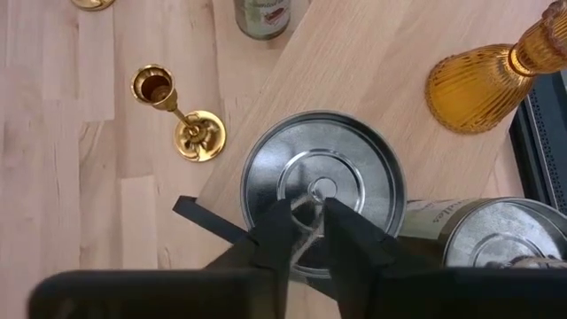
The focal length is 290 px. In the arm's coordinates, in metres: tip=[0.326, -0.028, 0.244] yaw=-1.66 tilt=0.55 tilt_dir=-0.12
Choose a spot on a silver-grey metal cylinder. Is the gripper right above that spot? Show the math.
Silver-grey metal cylinder: at (323, 190)
Going straight down, the gripper lands at: (305, 211)
Error right in the image ≈ 0.008 m
Error up in the image ≈ 0.010 m
Image right, in the arm's axes = (cos(yaw), sin(yaw)) = (cos(-1.66), sin(-1.66)) = (-0.089, -0.996)
Image up, in the arm's axes = (-sin(yaw), cos(yaw)) = (0.996, -0.089)
Move = error right × image right + error up × image up = 0.008 × (-0.089, -0.996) + 0.010 × (0.996, -0.089) = (0.009, -0.009) m
New position = tip + move = (0.326, -0.028) + (0.009, -0.009) = (0.335, -0.037) m
Distance to move = √(0.009² + (-0.009)²) = 0.013 m
Lined up (within 0.02 m)? 0.013 < 0.02, so yes
